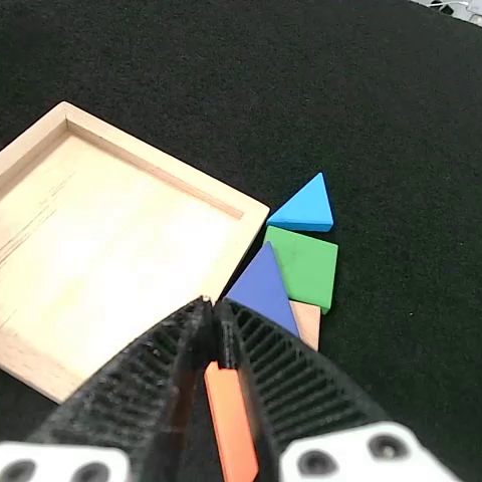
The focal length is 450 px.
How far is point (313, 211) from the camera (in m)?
0.226
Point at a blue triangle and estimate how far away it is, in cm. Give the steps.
Position in the image: (305, 205)
Endpoints: (292, 196), (325, 232)
Span in pixels = sqrt((325 - 292)^2 + (232 - 196)^2) = 49 px
Physical span: about 2.5 cm
Depth = focal length * physical span / span in pixels = 450 * 2.5 / 49 = 23.0 cm
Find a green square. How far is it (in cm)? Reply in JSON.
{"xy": [305, 267], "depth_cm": 21.1}
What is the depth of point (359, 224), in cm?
23.7
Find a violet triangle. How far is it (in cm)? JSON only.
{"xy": [260, 286], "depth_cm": 20.0}
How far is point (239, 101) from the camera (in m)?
0.267
